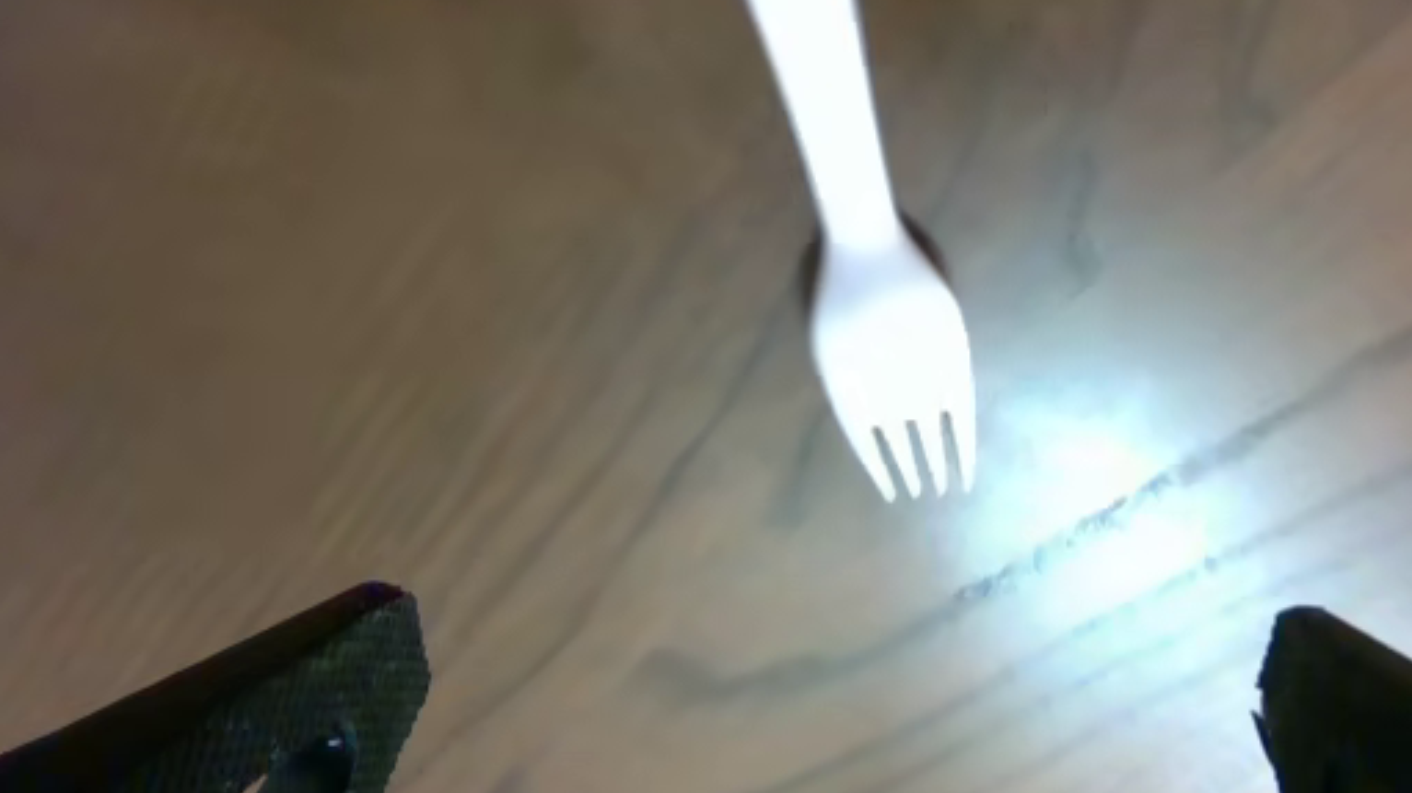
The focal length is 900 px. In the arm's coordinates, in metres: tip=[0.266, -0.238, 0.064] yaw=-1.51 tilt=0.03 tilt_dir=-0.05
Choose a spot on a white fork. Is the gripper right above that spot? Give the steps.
White fork: at (888, 324)
Where the gripper would land: (835, 383)
Error right in the picture ≈ 0.009 m
Error up in the picture ≈ 0.011 m
Picture right, in the arm's axes = (cos(yaw), sin(yaw)) = (cos(-1.51), sin(-1.51)) = (0.061, -0.998)
Picture up, in the arm's axes = (-sin(yaw), cos(yaw)) = (0.998, 0.061)
Move = error right · picture right + error up · picture up = 0.009 · (0.061, -0.998) + 0.011 · (0.998, 0.061) = (0.012, -0.008) m
Goal = tip + move = (0.266, -0.238) + (0.012, -0.008) = (0.278, -0.246) m
Length of the move = √(0.012² + (-0.008)²) = 0.014 m
Lined up (within 0.02 m)? 0.014 < 0.02, so yes
